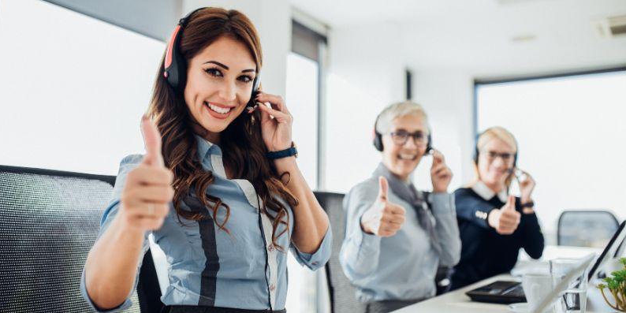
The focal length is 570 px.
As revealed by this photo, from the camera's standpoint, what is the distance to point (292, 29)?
185 inches

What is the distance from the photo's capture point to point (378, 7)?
15.4 feet

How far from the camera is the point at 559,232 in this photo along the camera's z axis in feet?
14.8

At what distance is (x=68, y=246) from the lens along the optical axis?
3.52 ft

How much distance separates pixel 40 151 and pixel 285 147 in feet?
4.78

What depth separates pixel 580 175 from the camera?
649 cm

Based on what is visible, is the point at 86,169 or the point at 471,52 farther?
the point at 471,52

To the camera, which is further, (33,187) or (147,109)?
(147,109)

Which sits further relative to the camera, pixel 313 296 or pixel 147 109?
pixel 313 296

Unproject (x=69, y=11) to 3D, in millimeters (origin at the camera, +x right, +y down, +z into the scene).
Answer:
(-1085, -647, 2540)

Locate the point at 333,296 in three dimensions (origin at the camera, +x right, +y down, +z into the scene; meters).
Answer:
(0.07, 0.46, 1.90)

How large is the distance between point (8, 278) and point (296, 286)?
10.1 ft

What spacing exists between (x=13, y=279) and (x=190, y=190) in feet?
1.18

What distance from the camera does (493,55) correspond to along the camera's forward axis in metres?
6.13

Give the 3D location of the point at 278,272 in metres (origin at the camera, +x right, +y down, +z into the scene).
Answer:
(-0.08, 0.26, 1.28)

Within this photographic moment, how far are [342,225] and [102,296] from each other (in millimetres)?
1143

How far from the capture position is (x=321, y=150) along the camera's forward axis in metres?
4.96

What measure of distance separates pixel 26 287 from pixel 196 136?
461mm

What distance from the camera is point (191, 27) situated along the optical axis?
1235 mm

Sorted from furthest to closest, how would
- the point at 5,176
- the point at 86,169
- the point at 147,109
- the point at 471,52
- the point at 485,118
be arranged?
the point at 485,118
the point at 471,52
the point at 86,169
the point at 147,109
the point at 5,176

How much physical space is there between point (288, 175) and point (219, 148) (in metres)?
0.18

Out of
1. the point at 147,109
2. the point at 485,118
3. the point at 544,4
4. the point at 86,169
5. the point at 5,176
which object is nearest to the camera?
the point at 5,176

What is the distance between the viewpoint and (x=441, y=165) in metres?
2.25
